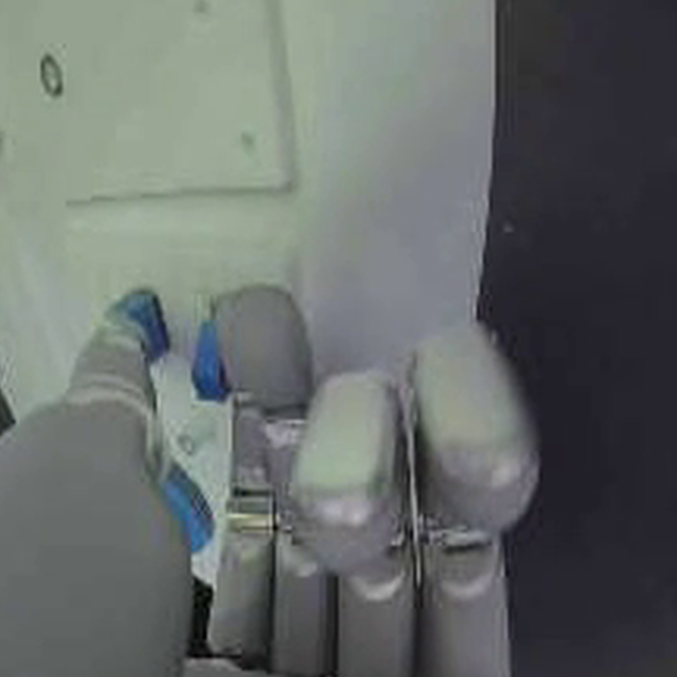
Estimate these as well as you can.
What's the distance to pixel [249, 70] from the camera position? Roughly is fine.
10 cm.
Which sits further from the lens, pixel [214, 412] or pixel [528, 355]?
Farther: pixel [214, 412]
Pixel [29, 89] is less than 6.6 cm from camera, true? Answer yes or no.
no
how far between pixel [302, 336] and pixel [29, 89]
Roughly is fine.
My estimate is 13 cm.
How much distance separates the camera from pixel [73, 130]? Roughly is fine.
That's 13 cm.
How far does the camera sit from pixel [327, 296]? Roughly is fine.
About 13 cm from the camera.
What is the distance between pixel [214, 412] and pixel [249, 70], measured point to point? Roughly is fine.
~12 cm
